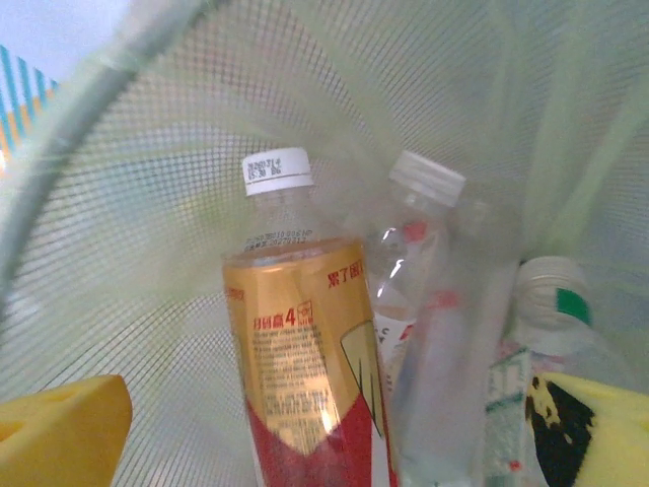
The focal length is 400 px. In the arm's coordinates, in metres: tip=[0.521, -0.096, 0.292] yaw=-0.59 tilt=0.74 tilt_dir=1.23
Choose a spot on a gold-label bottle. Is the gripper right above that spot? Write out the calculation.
Gold-label bottle: pixel (298, 355)
Where the gripper would land: (364, 375)
Error right in the image ≈ -0.024 m
Error up in the image ≈ 0.008 m
Image right, in the arm's axes = (cos(yaw), sin(yaw)) = (cos(-0.59), sin(-0.59)) = (0.831, -0.556)
Image up, in the arm's axes = (-sin(yaw), cos(yaw)) = (0.556, 0.831)
Move = error right * image right + error up * image up = -0.024 * (0.831, -0.556) + 0.008 * (0.556, 0.831) = (-0.015, 0.020) m
New position = tip + move = (0.521, -0.096) + (-0.015, 0.020) = (0.506, -0.076) m
Distance to move = sqrt((-0.015)^2 + 0.020^2) = 0.025 m
Lined up (within 0.02 m)? 0.025 >= 0.02, so no
